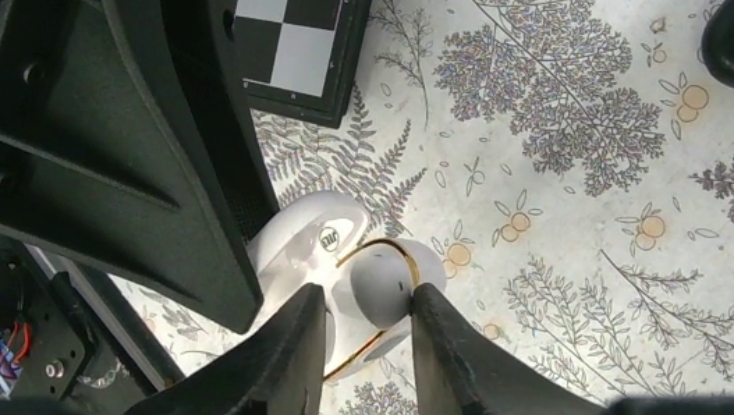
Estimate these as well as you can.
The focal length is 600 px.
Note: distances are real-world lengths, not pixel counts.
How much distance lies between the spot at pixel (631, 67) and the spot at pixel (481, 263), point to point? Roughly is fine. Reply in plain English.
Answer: My estimate is 0.12 m.
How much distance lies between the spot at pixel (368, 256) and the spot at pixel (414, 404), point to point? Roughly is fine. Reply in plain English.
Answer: My estimate is 0.21 m.
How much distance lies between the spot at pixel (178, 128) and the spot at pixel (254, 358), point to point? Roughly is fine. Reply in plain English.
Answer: My estimate is 0.07 m.
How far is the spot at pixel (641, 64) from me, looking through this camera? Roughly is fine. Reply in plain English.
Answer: Roughly 0.28 m.
